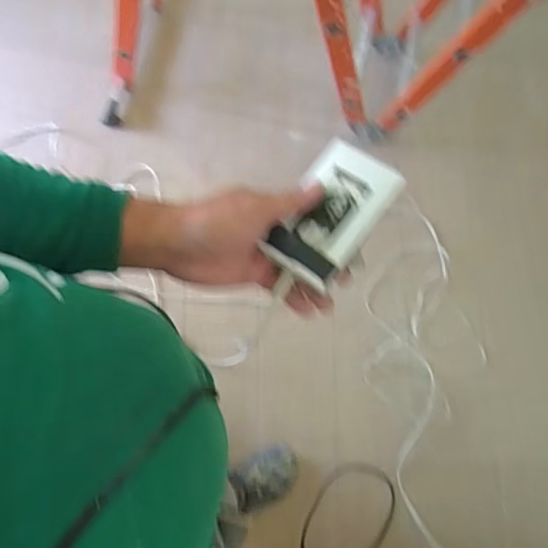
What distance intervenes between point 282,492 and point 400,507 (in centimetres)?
27.7

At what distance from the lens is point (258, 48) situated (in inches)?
61.46

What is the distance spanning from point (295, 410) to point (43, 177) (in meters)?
1.061

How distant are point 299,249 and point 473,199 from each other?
3.763ft

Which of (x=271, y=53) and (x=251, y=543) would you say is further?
(x=271, y=53)

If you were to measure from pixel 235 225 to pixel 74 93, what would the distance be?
4.558ft

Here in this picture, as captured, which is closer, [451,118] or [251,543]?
[251,543]

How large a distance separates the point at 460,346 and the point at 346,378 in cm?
31.6

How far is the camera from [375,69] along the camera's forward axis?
4.638 feet

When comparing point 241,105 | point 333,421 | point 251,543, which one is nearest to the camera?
point 251,543

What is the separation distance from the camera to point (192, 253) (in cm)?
40.2

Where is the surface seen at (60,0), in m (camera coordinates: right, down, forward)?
(-0.632, -0.810, 1.503)

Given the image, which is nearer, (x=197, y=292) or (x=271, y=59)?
(x=197, y=292)

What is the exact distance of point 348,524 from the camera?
3.947 ft

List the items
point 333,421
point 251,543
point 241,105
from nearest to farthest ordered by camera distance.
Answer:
point 251,543 → point 333,421 → point 241,105

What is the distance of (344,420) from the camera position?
4.238ft

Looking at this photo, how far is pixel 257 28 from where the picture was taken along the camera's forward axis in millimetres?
1549

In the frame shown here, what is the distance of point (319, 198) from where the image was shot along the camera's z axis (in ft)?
1.371

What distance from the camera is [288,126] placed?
1.482 meters

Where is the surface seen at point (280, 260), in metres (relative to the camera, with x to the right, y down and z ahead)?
(0.006, -0.011, 0.420)

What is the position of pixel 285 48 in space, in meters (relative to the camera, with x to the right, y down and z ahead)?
(0.035, -0.675, 1.518)

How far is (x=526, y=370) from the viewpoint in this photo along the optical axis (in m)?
1.308

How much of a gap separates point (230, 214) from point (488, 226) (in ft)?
3.860
